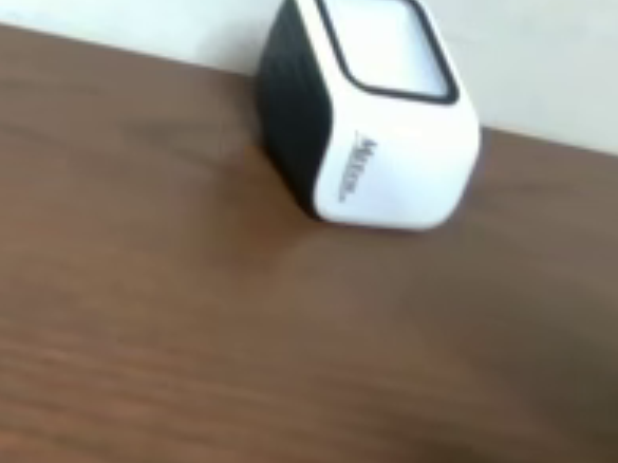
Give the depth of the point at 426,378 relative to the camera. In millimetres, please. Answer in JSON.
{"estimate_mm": 450}
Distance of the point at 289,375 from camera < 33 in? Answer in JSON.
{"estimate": true}
